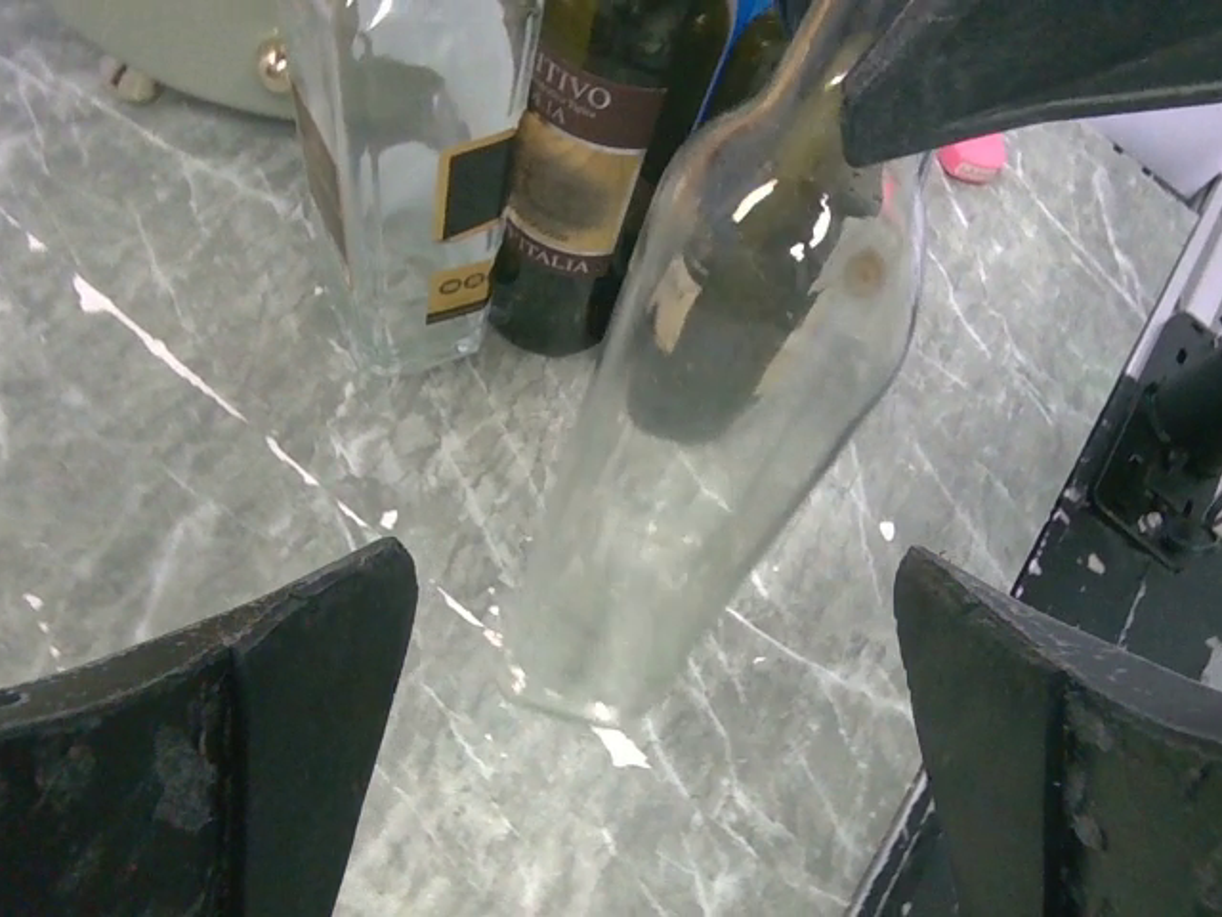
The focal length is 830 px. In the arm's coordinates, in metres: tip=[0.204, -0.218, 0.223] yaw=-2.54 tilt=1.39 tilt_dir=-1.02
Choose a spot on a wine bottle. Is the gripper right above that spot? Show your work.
Wine bottle: pixel (600, 77)
Spot straight below the gripper: (517, 749)
Error right in the picture ~ -0.013 m (measured in the arm's xy plane; from this camera angle, the point appears right of the landing spot)
Error up in the picture ~ 0.179 m
Picture right, in the arm's axes = (cos(yaw), sin(yaw)) = (cos(-2.54), sin(-2.54)) = (-0.824, -0.566)
Picture up, in the arm's axes = (-sin(yaw), cos(yaw)) = (0.566, -0.824)
Move = error right * picture right + error up * picture up = -0.013 * (-0.824, -0.566) + 0.179 * (0.566, -0.824) = (0.112, -0.140) m
Goal = tip + move = (0.204, -0.218) + (0.112, -0.140) = (0.316, -0.358) m
Distance to move = sqrt(0.112**2 + (-0.140)**2) = 0.179 m
Lined up (within 0.02 m)? 0.179 >= 0.02, so no
